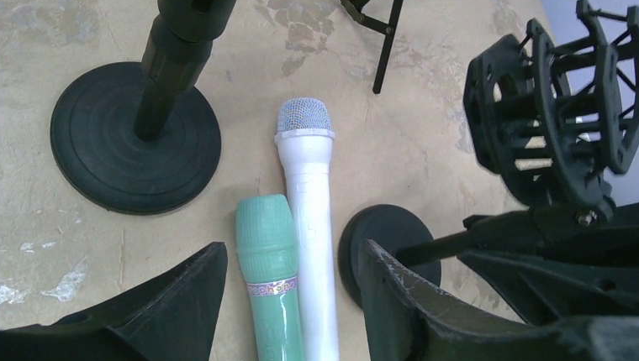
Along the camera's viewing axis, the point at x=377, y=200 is 36 cm out.
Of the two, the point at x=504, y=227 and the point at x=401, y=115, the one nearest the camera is the point at x=504, y=227.
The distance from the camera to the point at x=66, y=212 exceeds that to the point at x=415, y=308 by 14 cm.
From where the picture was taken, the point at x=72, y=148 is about 22 cm away.
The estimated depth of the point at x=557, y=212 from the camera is 21 cm.
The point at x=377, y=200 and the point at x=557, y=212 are 17 cm apart.
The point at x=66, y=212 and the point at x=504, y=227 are 28 cm apart.
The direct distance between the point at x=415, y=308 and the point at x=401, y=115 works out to 35 cm.
